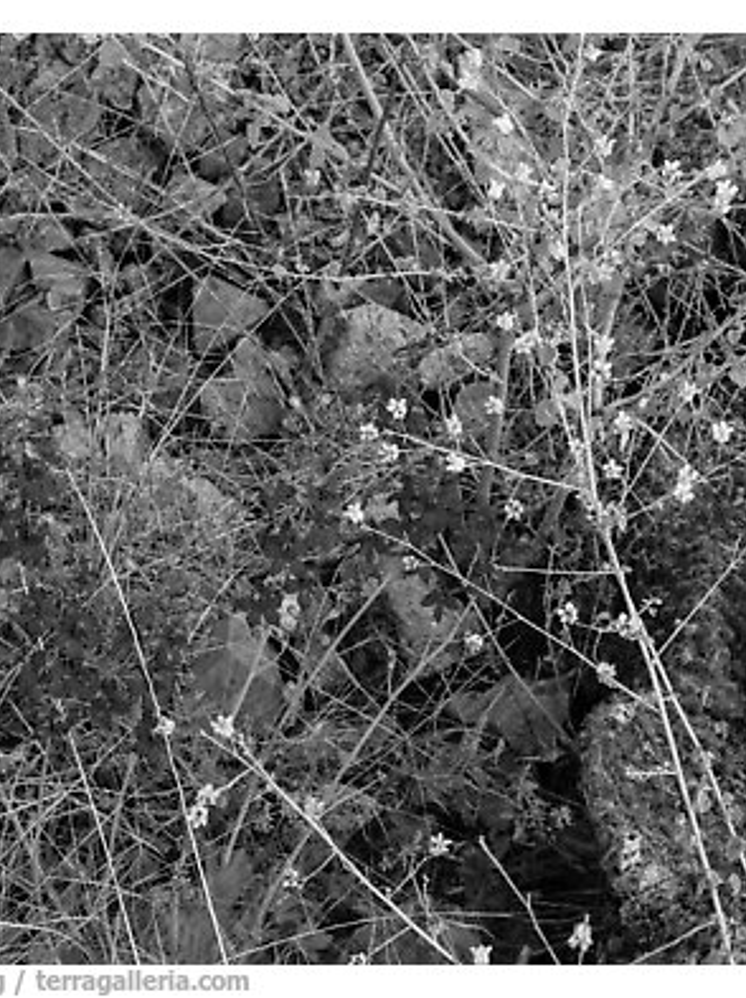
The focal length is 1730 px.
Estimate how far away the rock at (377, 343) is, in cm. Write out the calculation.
Endpoints: (331, 348), (421, 348)
Real span ≈ 15.5 cm
Span in the image = 421 - 331 = 90 px
Depth = focal length * real span / span in the image = 1730 * 15.5 / 90 = 297.9 cm
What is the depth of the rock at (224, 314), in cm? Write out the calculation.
Endpoints: (189, 310), (269, 310)
Real span ≈ 14.1 cm
Span in the image = 269 - 189 = 80 px
Depth = focal length * real span / span in the image = 1730 * 14.1 / 80 = 304.9 cm
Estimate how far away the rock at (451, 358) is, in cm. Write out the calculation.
Endpoints: (417, 375), (494, 342)
Real span ≈ 14.1 cm
Span in the image = sqrt((494 - 417)^2 + (375 - 342)^2) = 84 px
Depth = focal length * real span / span in the image = 1730 * 14.1 / 84 = 290.4 cm
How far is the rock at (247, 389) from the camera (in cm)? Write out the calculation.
Endpoints: (246, 336), (245, 443)
Real span ≈ 18.5 cm
Span in the image = sqrt((246 - 245)^2 + (443 - 336)^2) = 107 px
Depth = focal length * real span / span in the image = 1730 * 18.5 / 107 = 299.1 cm
